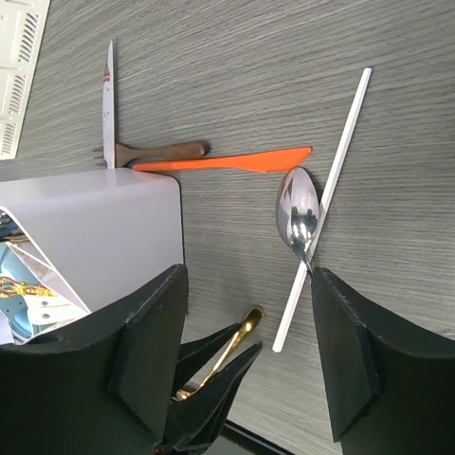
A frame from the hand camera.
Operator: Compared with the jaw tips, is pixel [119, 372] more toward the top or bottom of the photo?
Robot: bottom
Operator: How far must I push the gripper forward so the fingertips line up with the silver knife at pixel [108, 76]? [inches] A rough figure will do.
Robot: 10 inches
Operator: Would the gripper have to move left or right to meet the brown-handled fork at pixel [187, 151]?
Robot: left
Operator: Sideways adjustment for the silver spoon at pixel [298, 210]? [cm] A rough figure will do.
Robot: right by 3 centimetres
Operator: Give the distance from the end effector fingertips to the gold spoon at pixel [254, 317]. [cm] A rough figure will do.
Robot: 16 centimetres
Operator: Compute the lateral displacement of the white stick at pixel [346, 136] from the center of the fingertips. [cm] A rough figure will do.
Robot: right by 6 centimetres
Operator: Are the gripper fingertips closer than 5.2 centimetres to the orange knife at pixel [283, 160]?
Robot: nope
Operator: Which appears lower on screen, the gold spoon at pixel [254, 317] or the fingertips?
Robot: the gold spoon at pixel [254, 317]
